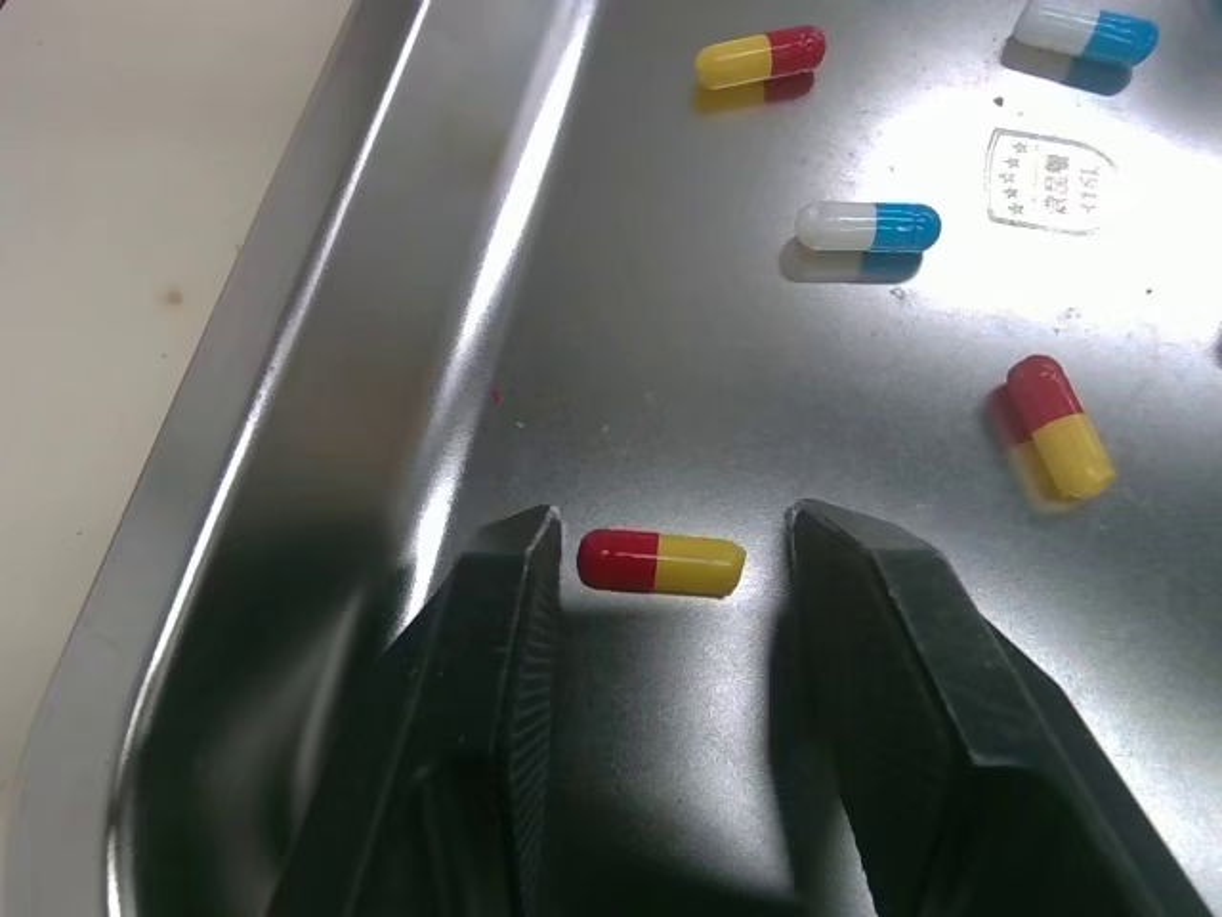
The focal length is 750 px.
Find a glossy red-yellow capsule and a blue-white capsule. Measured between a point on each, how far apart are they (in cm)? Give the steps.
Glossy red-yellow capsule: pixel (617, 558), depth ≈ 9.8 cm
Blue-white capsule: pixel (829, 224), depth ≈ 11.4 cm
Offset across the image ≈ 5.9 cm
Depth offset = 11.4 - 9.8 = 1.6 cm
Straight-line distance = √(offset across the image² + depth offset²) = √(5.9² + 1.6²) = 6.1 cm
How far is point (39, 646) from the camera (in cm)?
9.7
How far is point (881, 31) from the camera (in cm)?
13.4
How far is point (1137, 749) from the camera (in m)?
0.091
